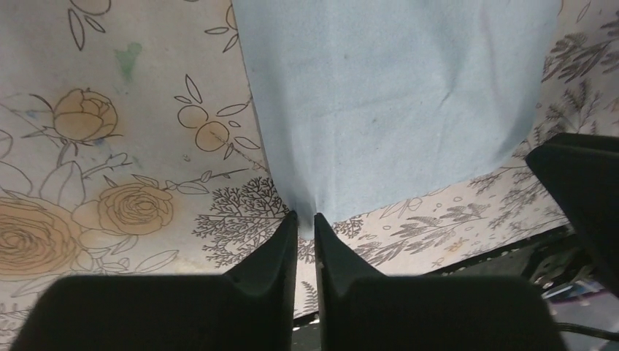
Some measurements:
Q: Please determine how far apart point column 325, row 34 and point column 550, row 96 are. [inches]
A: 5.2 inches
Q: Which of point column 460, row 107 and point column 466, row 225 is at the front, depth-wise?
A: point column 460, row 107
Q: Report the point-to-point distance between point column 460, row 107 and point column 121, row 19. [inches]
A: 5.4 inches
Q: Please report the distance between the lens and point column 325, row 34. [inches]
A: 4.2 inches
